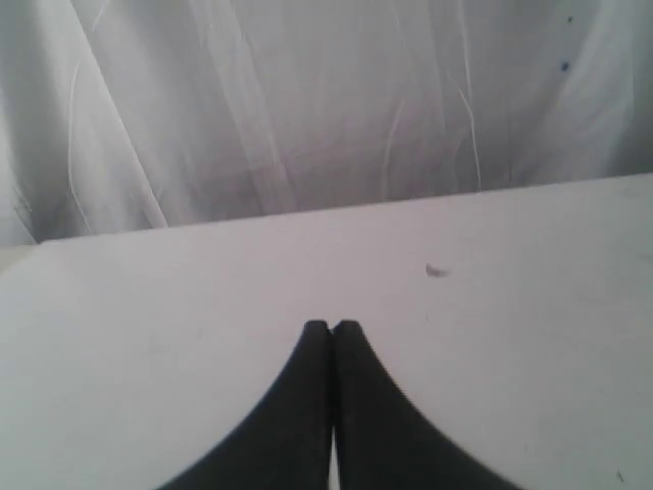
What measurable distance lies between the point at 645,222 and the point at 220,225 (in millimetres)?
571

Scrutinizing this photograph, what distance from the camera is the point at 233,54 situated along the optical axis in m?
0.754

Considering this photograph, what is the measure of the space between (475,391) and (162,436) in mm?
253

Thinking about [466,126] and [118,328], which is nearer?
[118,328]

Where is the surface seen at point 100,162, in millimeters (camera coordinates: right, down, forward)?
(-377, -102, 849)

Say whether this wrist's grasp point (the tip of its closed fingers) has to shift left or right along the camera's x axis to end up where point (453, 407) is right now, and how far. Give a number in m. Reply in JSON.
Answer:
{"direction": "right", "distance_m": 0.095}

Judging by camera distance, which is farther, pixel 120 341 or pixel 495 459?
pixel 120 341

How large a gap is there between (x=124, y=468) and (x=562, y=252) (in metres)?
0.465

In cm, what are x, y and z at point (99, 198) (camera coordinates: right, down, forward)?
(-39.2, -4.3, 87.7)

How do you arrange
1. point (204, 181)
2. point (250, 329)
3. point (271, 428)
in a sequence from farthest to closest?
point (204, 181) > point (250, 329) > point (271, 428)

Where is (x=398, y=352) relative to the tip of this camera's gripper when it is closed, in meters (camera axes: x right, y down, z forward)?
(0.063, 0.083, 0.326)

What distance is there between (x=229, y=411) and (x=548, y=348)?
0.889ft

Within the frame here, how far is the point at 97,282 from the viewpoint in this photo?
0.682 m

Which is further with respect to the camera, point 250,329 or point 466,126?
point 466,126

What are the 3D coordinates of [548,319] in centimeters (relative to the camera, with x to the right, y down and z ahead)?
(20.0, 8.6, 45.4)

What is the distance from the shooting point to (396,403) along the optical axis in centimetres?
8.1

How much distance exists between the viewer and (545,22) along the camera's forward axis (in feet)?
2.281

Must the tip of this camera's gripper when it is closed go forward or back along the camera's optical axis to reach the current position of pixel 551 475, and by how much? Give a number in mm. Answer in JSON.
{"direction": "forward", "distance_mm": 203}

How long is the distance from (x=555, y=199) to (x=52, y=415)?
0.622 metres

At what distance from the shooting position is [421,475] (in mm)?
61

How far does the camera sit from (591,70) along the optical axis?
0.707 metres

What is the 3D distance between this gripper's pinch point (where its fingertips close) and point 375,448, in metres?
0.052

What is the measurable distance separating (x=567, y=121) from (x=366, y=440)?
779 millimetres

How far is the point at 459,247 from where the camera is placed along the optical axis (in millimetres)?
593

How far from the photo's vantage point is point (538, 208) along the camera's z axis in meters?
0.649

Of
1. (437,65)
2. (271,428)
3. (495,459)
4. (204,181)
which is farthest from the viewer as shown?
(204,181)

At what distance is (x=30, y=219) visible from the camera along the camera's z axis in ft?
2.988
